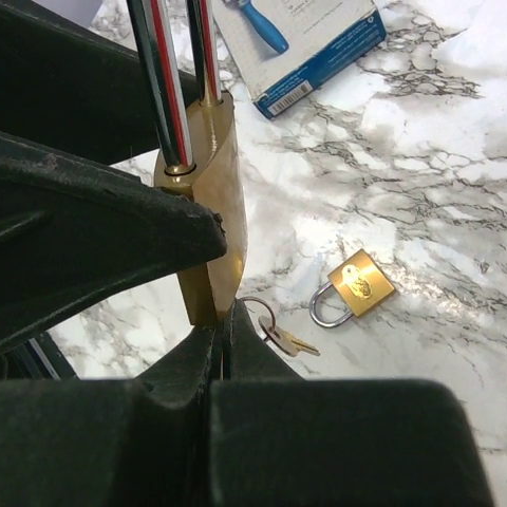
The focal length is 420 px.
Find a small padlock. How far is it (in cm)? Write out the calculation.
Location: (358, 280)
Edges: (313, 320), (378, 269)
Apparent size = √((378 - 313)² + (320 - 269)²) = 83 px
Actual size ≈ 5.6 cm
Depth = focal length × actual size / apparent size = 420 × 5.6 / 83 = 28.3 cm
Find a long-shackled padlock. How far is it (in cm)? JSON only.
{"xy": [198, 169], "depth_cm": 9.2}
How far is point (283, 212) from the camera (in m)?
0.335
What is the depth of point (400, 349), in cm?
26.1
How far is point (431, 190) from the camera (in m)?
0.277
